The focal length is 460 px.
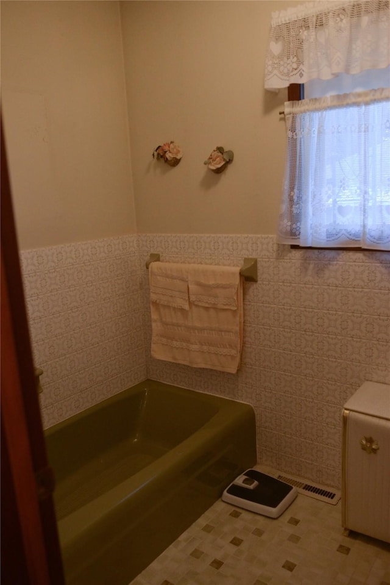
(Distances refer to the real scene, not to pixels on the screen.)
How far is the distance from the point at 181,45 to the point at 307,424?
2.03m

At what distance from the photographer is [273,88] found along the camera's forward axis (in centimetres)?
206

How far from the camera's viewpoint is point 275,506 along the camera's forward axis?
215 centimetres

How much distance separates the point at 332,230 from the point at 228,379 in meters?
1.03

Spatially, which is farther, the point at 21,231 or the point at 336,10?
the point at 21,231

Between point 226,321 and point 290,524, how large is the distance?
100 cm

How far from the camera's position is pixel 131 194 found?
2.74m

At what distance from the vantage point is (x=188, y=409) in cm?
264

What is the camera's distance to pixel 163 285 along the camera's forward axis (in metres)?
2.61

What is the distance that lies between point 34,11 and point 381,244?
1862mm

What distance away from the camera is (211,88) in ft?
7.61

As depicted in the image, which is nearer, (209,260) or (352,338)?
(352,338)

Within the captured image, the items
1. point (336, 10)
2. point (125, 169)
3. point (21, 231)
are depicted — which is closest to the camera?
point (336, 10)

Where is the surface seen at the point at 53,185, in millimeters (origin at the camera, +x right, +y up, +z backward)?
(-695, 525, -2289)

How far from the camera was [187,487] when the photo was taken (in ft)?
6.86

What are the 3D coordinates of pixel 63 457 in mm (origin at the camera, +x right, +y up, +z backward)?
(-669, -834, -2355)

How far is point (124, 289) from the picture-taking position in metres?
2.72

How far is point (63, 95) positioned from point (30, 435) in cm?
201

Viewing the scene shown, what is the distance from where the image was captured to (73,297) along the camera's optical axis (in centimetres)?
242

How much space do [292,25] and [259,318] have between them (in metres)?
1.33

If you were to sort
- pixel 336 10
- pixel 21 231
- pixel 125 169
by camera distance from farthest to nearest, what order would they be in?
1. pixel 125 169
2. pixel 21 231
3. pixel 336 10

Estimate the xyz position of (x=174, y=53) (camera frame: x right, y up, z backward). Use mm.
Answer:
(-106, 1234, -2406)
